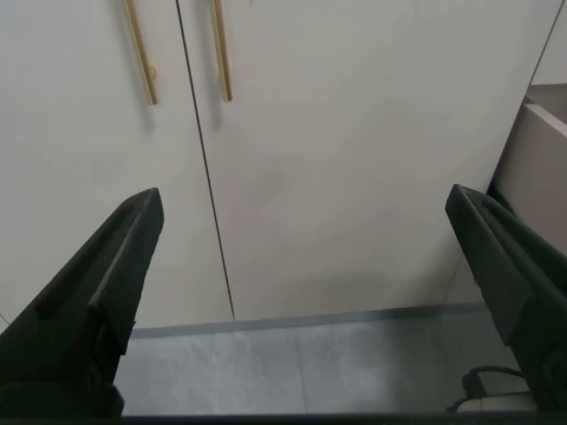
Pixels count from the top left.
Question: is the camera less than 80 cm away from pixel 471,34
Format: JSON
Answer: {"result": true}

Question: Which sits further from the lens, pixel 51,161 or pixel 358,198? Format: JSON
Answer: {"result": "pixel 358,198"}

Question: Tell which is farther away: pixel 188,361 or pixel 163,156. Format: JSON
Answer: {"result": "pixel 188,361"}

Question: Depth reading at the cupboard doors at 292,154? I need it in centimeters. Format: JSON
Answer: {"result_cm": 49.7}

